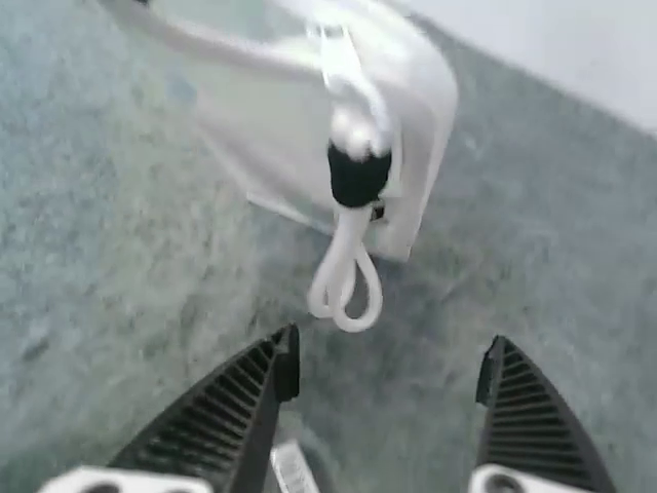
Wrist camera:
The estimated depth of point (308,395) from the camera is 26 centimeters.
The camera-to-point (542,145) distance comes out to 36 centimeters.
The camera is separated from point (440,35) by 42 centimeters.
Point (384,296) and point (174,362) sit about 13 centimeters from each other.
